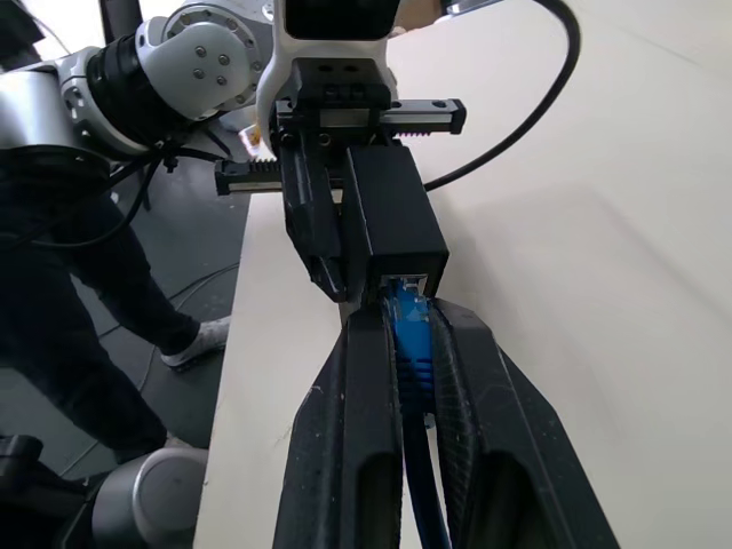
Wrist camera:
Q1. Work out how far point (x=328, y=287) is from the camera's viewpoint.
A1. ~0.134 meters

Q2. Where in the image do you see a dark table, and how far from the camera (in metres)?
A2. Dark table not visible

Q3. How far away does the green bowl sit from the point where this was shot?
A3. No green bowl in view

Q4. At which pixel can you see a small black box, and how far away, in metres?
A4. (x=395, y=219), 0.115 meters

